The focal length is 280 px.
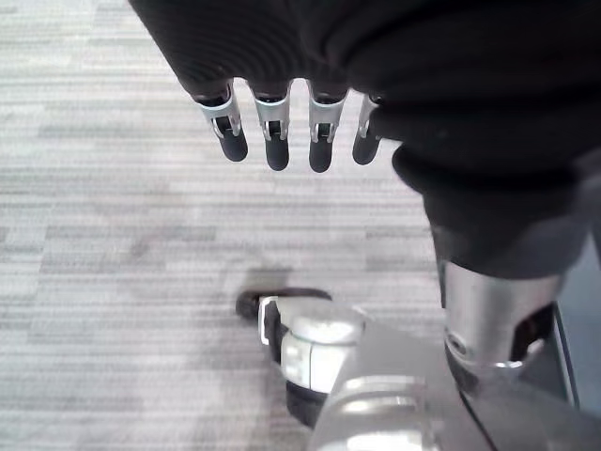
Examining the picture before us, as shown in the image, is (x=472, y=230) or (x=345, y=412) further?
(x=345, y=412)

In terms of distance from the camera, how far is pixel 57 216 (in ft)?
2.03

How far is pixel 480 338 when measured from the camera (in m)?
0.10

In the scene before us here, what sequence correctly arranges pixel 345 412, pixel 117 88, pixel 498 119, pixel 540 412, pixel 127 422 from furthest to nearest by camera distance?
pixel 117 88
pixel 127 422
pixel 345 412
pixel 540 412
pixel 498 119

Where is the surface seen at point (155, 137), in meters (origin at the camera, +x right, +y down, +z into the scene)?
(-0.364, -0.228, 0.674)

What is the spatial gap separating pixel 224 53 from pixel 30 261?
771 mm

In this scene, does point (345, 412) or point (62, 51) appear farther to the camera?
point (62, 51)

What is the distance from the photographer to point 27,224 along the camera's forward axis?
61.3cm

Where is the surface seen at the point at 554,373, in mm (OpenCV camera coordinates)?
(386, 219, 447)

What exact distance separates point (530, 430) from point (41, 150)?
951 mm

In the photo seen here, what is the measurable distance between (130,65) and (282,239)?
597 mm

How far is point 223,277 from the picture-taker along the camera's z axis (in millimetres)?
602

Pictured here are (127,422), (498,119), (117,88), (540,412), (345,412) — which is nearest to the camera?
(498,119)

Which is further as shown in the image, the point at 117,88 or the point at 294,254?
the point at 117,88

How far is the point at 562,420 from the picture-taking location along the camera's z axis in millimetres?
174

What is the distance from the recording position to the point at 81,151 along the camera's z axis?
660 millimetres

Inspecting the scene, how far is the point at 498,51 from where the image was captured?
4.8 centimetres

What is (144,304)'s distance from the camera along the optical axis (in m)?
0.58

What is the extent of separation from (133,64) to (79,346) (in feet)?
2.20

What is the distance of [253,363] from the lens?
564 millimetres

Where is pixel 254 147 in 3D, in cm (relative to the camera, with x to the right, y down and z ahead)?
(-13.1, -20.5, 67.6)

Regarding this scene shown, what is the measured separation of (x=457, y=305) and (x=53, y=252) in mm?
778

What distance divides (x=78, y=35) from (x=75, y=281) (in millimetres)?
654
